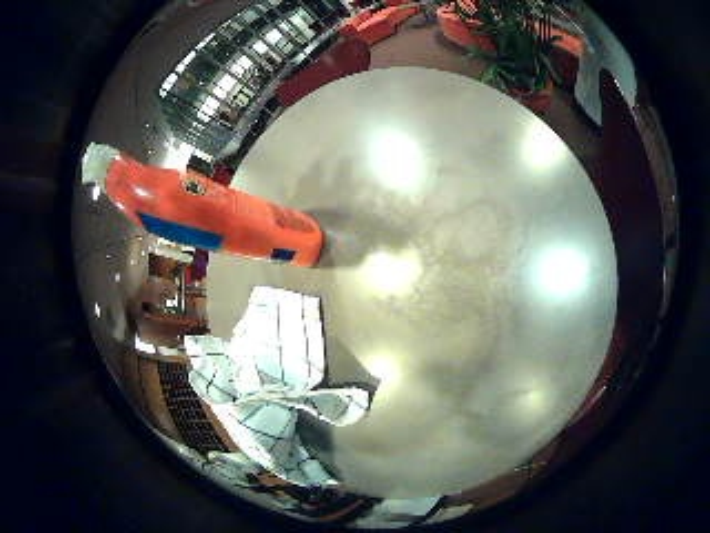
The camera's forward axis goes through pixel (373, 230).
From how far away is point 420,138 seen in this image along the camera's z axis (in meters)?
0.152

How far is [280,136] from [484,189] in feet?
1.358

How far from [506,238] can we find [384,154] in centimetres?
13.6

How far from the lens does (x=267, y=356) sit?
17.2cm

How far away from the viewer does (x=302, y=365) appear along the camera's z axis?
14.1cm

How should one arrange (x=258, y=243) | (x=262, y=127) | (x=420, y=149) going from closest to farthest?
(x=258, y=243) < (x=420, y=149) < (x=262, y=127)

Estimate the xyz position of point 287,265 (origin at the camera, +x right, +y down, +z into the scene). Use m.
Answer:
(-0.116, 0.055, 0.196)

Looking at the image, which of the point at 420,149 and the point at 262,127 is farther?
the point at 262,127

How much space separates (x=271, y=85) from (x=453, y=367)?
5266 mm

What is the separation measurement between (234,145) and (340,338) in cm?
480.4

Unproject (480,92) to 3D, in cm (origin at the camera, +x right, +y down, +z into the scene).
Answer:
(11.5, -14.4, 13.3)

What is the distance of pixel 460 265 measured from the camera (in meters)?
0.109

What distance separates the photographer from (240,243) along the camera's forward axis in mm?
91

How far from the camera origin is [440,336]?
0.101 metres

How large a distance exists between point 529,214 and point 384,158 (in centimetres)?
13.9

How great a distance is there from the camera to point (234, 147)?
2.971 metres

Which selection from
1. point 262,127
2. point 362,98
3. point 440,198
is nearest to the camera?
point 440,198

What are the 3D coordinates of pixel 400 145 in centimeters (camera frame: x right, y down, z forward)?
(2.5, -8.0, 16.2)

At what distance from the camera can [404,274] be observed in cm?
12.7

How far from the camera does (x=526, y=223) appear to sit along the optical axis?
0.305 ft

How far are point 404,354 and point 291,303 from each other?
0.450 feet

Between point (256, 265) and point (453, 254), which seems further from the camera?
point (256, 265)

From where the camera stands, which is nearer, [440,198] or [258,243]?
[258,243]
